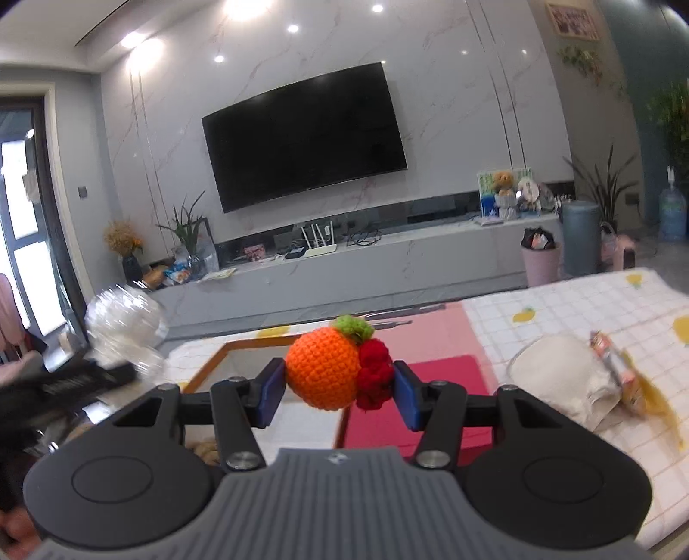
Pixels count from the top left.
Find the depth of the orange crocheted fruit at pixel column 324, row 373.
Answer:
0.12 m.
At which pixel can you see a red mat, and how far away, in m?
Answer:
column 456, row 370, 0.27 m
Report the depth value at point column 492, row 266.
Answer:
1.67 m.
Are the camera and point column 158, row 167 separated by more than 4 m?
Answer:
No.
the depth at the white folded cloth at pixel column 560, row 375?
Answer:
0.28 m.
